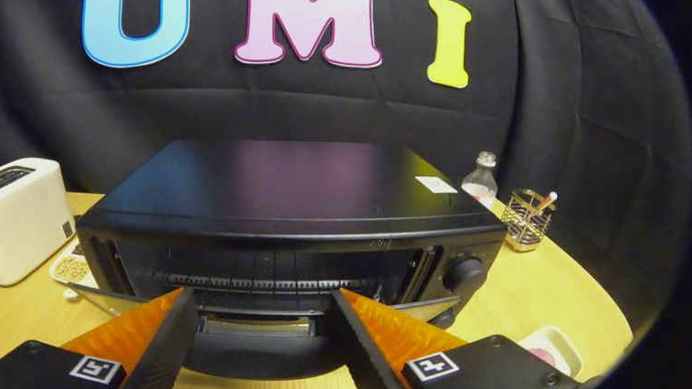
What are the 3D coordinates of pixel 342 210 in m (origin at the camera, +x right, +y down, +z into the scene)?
(-0.002, 0.013, 0.215)

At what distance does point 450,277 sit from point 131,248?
26.0 centimetres

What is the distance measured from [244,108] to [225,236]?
0.559 meters

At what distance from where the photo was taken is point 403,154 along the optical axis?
14.42 inches

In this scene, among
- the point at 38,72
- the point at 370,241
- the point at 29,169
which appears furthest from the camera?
the point at 38,72

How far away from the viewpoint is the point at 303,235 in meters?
0.181

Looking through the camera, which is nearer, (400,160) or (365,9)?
(400,160)

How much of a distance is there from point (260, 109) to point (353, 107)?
0.764 ft

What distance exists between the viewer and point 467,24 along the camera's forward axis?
2.390 ft

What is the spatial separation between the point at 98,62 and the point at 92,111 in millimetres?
143

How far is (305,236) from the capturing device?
181 mm

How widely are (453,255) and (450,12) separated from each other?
0.844m

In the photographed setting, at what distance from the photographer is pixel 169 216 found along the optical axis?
6.92 inches

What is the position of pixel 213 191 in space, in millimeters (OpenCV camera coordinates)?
(-104, -2, 218)

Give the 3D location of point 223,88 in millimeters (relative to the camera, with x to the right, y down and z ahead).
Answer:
(-269, -281, 599)

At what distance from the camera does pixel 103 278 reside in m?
0.173

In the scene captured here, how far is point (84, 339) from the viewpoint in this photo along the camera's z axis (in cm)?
6.6

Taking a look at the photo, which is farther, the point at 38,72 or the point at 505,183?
the point at 505,183

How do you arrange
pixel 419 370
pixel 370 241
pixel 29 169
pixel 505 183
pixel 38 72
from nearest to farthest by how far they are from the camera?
1. pixel 419 370
2. pixel 370 241
3. pixel 29 169
4. pixel 38 72
5. pixel 505 183

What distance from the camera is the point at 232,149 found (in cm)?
31.9

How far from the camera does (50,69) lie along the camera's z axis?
1.262 feet

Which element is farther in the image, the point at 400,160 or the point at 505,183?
the point at 505,183

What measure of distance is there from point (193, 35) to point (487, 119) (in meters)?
0.908
